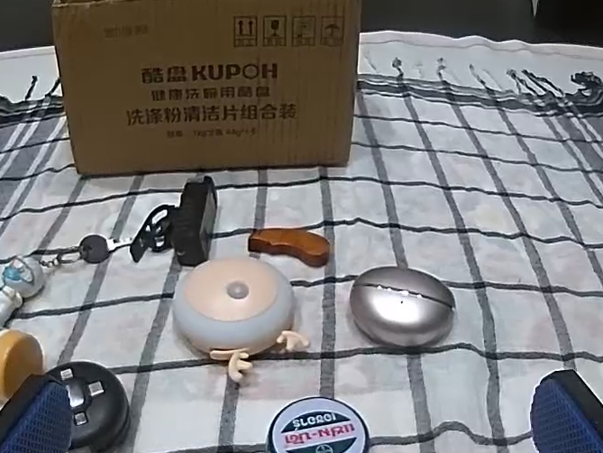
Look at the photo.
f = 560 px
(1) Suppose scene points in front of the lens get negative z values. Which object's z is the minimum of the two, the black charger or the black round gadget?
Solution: The black charger.
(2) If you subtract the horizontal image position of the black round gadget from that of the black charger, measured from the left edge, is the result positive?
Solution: Yes.
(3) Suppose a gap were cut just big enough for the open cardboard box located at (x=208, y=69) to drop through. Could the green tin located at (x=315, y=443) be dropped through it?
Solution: Yes.
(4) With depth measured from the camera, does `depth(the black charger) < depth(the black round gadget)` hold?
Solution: No.
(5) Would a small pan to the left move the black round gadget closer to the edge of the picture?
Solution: No.
